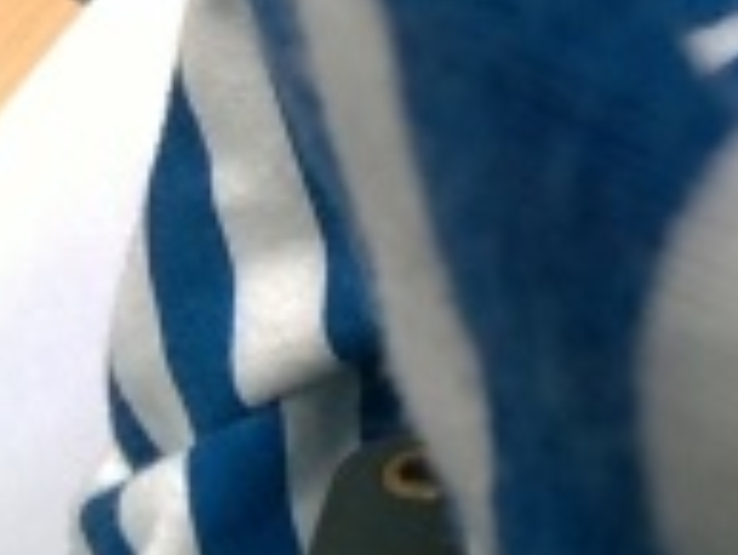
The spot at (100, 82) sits 41.3 cm from the camera.
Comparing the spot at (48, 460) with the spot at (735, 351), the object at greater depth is the spot at (48, 460).
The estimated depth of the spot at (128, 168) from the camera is 39.3 cm.
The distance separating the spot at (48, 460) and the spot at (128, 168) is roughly 9.4 cm.
